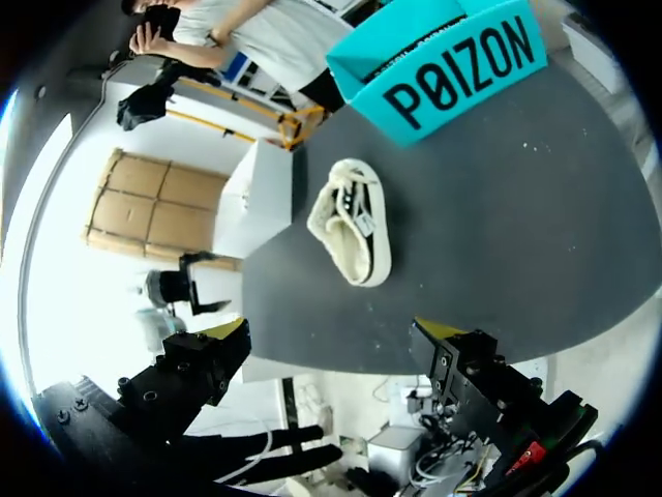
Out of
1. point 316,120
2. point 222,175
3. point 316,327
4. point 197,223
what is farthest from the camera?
point 316,120

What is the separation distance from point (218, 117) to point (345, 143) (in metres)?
2.001

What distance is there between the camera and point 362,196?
1.219 feet

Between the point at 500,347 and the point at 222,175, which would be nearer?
the point at 500,347

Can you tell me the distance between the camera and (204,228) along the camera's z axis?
1427 millimetres

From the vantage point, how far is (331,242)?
0.370m

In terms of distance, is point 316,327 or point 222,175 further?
point 222,175

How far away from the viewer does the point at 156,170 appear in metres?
1.259

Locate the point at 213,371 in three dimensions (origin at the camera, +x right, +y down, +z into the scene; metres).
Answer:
(-0.046, 0.050, 0.067)

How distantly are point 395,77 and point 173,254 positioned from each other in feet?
5.141

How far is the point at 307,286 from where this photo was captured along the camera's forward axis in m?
0.515

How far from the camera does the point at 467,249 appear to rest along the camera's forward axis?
265 millimetres

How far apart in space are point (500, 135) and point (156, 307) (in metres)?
0.723

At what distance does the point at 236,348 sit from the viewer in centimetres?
8.9

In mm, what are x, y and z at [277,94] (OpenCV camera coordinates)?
(-619, -1774, 2090)

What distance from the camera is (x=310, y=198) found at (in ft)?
1.904

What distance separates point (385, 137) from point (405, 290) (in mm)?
315

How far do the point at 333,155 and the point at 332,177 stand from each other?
0.639ft

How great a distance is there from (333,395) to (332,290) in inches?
49.99

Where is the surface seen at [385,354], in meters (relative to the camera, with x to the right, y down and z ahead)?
(0.093, 0.184, 0.327)

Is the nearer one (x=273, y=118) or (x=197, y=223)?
(x=197, y=223)

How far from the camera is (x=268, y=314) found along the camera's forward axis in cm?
63.4

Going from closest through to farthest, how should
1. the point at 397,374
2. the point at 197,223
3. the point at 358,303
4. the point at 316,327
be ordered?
1. the point at 397,374
2. the point at 358,303
3. the point at 316,327
4. the point at 197,223
